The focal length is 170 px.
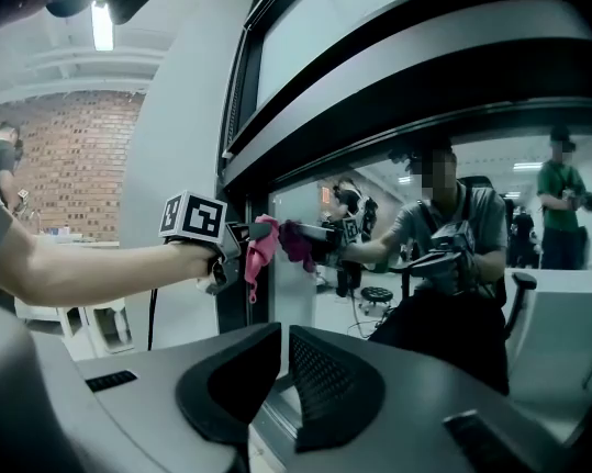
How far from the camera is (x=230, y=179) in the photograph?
1.383 ft

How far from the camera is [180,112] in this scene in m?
0.398

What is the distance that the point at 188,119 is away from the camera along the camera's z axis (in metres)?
0.414

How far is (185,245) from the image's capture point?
213 millimetres

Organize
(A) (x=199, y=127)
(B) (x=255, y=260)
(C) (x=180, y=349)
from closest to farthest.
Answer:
(C) (x=180, y=349), (B) (x=255, y=260), (A) (x=199, y=127)

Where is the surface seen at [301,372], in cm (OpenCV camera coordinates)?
(0.4, 8.3, 8.4)

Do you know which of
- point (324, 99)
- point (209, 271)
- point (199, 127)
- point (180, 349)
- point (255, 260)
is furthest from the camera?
point (199, 127)

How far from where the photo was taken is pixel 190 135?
42.2cm

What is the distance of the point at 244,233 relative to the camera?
292 mm

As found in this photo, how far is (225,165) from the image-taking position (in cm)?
46.6

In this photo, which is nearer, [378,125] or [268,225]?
[378,125]

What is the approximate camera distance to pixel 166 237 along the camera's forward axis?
0.207 m

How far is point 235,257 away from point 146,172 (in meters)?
0.391

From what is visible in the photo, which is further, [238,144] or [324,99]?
[238,144]

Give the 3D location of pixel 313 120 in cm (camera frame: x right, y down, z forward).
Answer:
(2.5, -15.7, 19.9)

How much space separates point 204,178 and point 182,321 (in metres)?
0.433

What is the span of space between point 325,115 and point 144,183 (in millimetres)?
485

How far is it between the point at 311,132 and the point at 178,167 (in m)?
0.413

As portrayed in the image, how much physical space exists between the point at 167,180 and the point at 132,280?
352 mm

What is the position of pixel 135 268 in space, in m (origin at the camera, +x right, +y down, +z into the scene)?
(-0.214, 0.041, 0.164)

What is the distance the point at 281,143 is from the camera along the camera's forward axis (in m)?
0.258

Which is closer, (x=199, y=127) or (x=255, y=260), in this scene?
(x=255, y=260)
